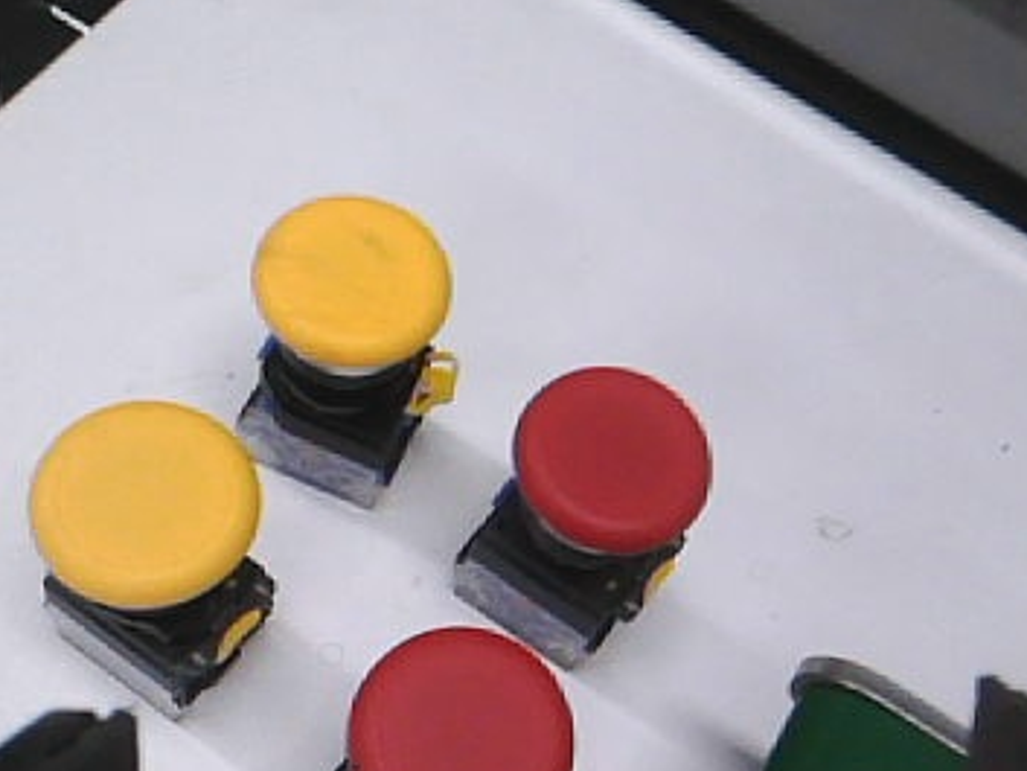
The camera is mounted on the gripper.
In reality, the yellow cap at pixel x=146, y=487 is 1.5in wide.
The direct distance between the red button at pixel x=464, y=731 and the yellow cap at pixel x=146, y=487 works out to 2.7in.
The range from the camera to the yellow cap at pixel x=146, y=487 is 9.5in.
